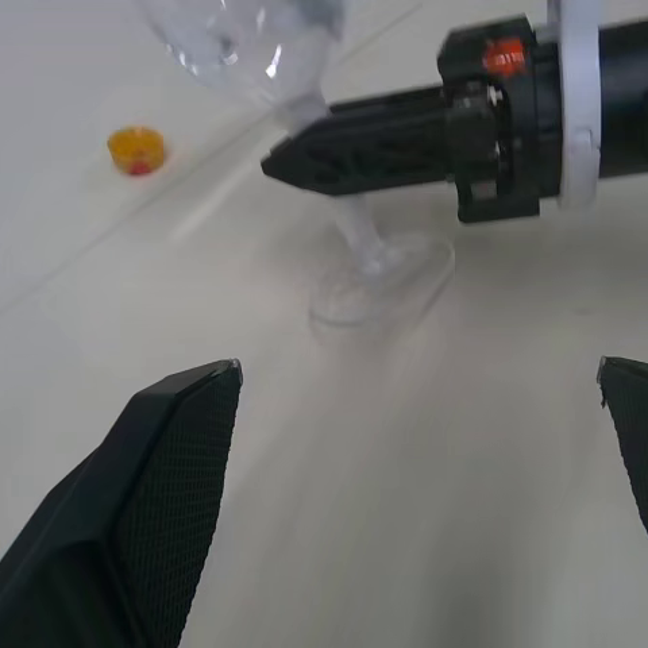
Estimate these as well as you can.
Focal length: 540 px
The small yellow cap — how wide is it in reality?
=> 1.2 in or so.
